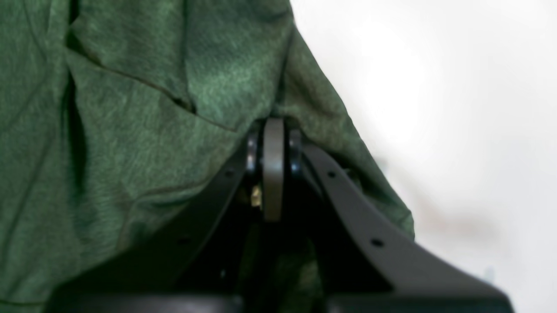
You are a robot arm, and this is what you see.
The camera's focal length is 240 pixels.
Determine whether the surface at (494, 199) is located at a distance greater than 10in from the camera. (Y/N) N.
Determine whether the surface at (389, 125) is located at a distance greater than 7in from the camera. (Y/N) N.
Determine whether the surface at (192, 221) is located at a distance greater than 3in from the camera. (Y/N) N.
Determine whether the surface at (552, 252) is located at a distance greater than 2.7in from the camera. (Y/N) Y.
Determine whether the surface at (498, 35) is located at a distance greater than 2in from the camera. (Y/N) Y.
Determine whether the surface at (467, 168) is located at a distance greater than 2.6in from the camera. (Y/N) Y.
